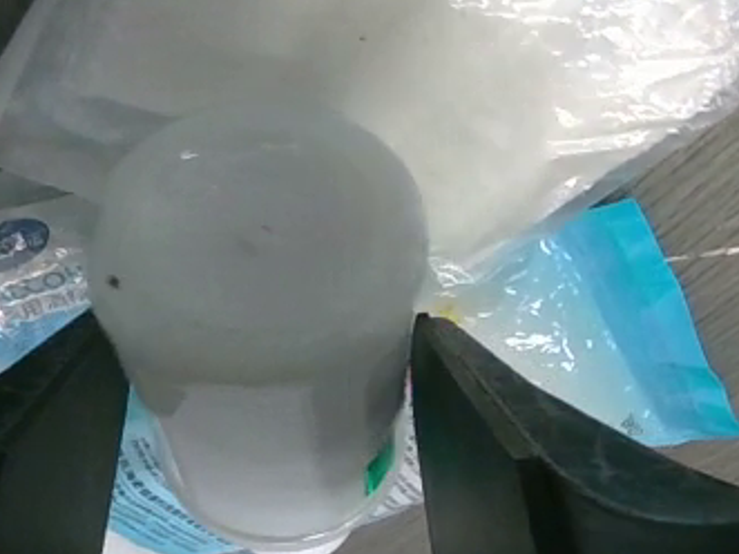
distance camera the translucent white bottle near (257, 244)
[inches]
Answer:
approximately 4.4 inches
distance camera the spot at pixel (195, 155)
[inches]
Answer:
approximately 4.6 inches
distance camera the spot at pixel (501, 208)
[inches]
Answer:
approximately 5.5 inches
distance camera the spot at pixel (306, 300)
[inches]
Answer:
approximately 4.4 inches
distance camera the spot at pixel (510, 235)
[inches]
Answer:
approximately 5.9 inches
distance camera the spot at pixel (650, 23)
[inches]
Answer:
approximately 4.9 inches
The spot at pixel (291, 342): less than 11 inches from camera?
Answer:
yes
